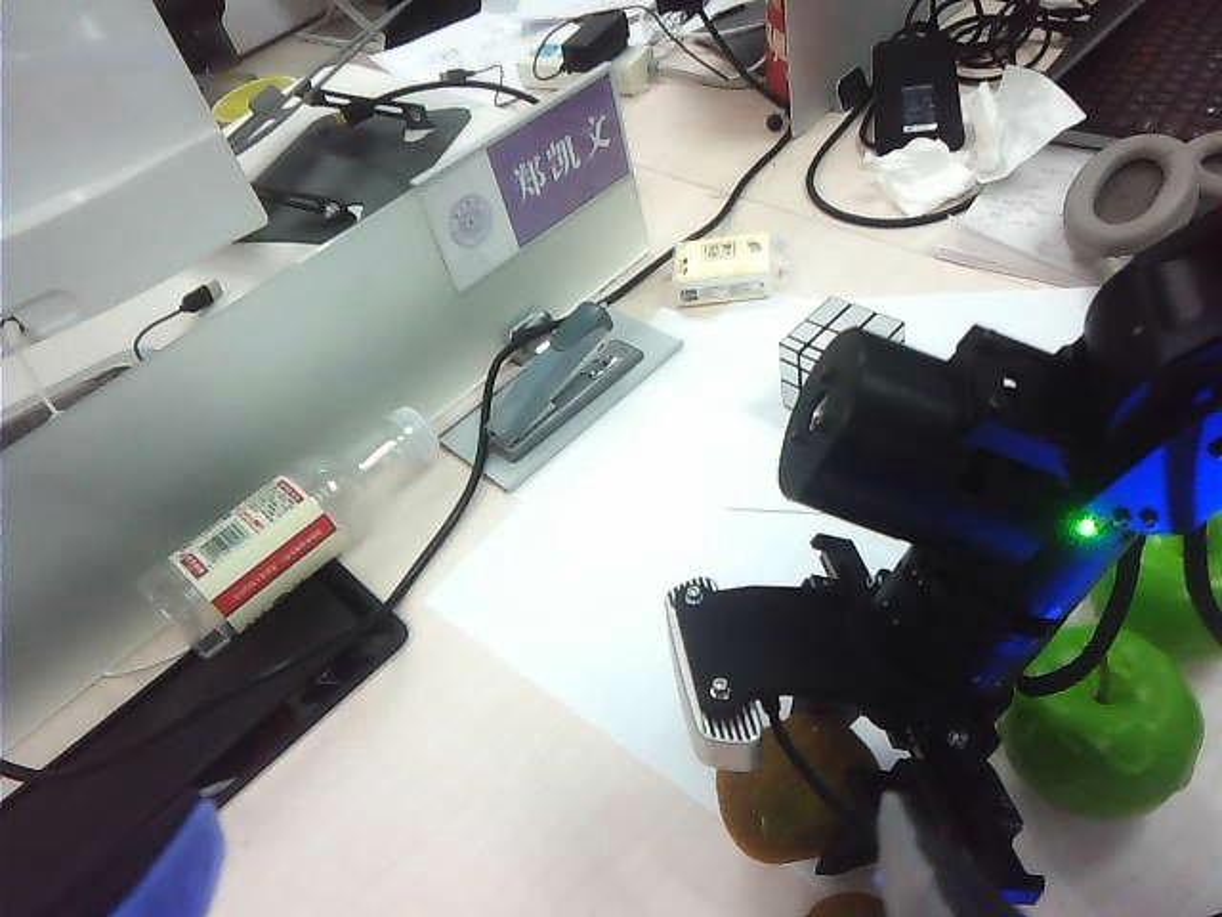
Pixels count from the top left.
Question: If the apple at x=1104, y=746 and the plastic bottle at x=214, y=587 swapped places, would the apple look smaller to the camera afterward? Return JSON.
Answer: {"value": "yes"}

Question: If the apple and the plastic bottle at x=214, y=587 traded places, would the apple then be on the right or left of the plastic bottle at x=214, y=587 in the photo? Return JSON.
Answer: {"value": "left"}

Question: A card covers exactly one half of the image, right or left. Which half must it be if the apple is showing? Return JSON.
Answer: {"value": "left"}

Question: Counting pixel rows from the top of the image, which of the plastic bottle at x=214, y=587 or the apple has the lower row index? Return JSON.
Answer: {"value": "the plastic bottle"}

